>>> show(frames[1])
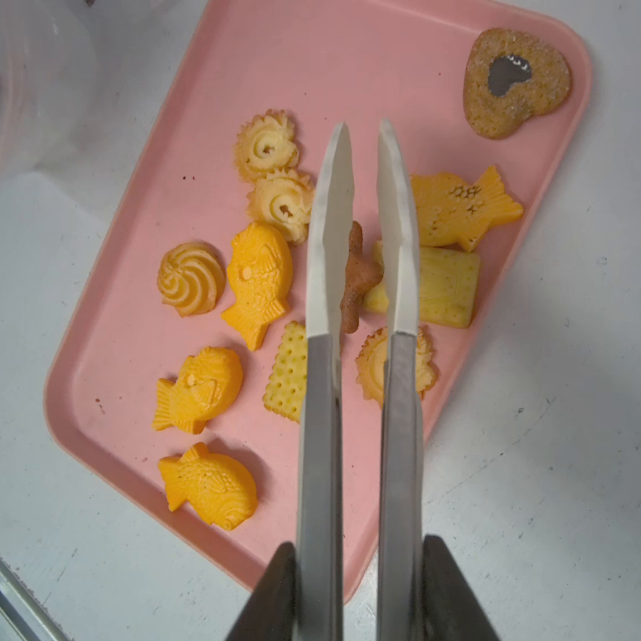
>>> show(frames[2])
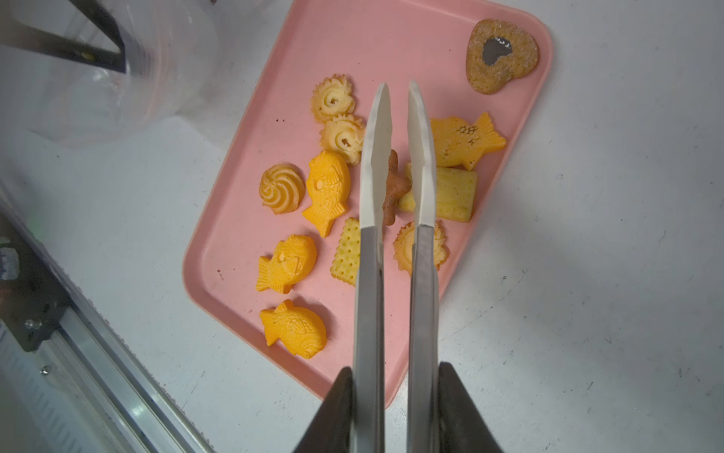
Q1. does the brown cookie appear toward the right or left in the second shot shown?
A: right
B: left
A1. A

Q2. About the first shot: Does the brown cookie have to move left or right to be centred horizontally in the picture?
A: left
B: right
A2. A

